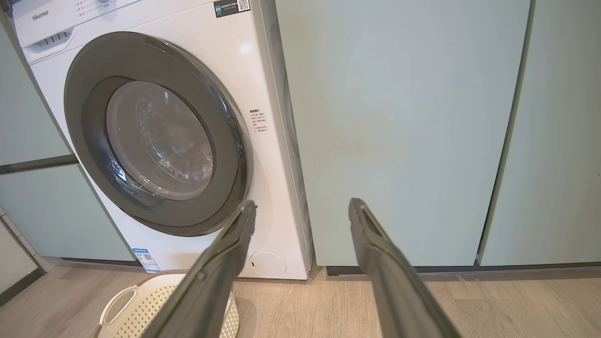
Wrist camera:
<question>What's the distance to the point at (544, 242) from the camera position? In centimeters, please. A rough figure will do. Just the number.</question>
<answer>52</answer>
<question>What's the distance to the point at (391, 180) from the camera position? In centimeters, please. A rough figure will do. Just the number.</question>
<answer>50</answer>
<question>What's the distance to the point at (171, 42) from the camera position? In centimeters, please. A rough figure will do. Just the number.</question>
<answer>44</answer>
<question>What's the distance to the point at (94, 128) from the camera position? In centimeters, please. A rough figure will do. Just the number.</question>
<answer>55</answer>
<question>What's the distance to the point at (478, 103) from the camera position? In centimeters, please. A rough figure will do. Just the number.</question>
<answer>42</answer>
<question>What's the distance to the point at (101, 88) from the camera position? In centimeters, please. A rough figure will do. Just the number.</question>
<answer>50</answer>
